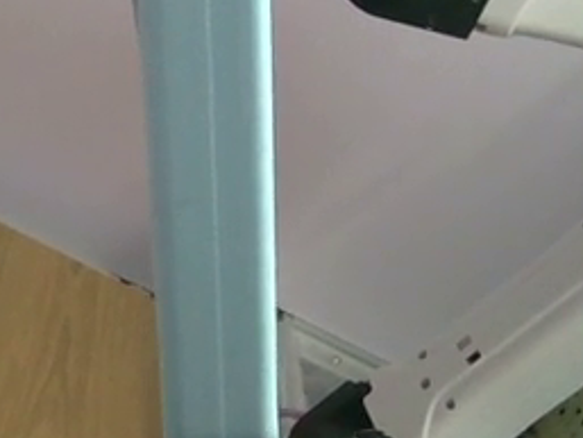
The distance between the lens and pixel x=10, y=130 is 71.7 centimeters.
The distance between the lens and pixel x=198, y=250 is 8.7 centimeters.
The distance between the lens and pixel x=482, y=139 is 77.4 centimeters.
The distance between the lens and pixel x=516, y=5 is 31.9 centimeters.
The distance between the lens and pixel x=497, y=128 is 76.9 centimeters.
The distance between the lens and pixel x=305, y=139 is 75.6 centimeters.
